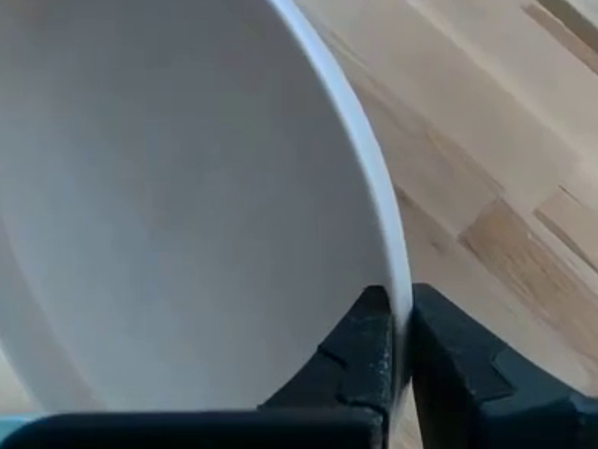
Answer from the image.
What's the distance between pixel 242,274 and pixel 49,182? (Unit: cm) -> 7.5 centimeters
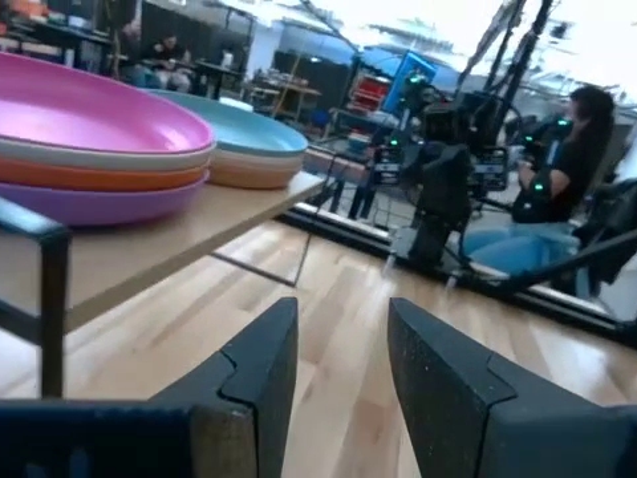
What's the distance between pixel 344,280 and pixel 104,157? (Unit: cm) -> 47.2 centimeters
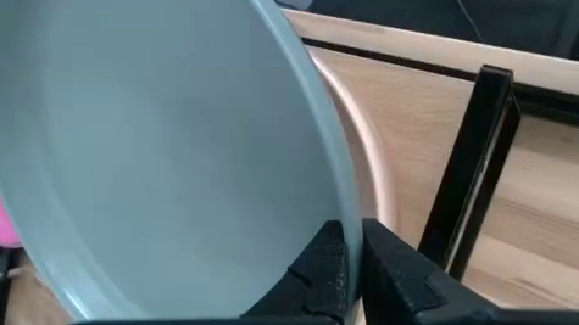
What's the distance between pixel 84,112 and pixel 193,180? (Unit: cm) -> 6.2 centimeters
